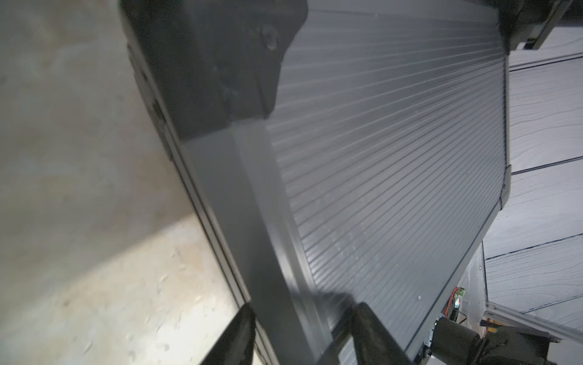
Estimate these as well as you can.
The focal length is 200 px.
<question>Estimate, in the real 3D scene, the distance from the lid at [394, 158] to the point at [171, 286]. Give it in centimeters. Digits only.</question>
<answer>14.9</answer>
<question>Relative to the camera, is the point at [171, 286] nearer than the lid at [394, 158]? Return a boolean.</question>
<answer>false</answer>
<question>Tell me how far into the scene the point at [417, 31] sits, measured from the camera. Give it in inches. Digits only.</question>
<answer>4.0</answer>
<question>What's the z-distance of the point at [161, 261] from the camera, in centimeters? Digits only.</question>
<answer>12.6</answer>
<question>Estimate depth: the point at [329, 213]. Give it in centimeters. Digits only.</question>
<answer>7.3</answer>
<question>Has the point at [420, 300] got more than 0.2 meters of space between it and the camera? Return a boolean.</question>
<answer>false</answer>
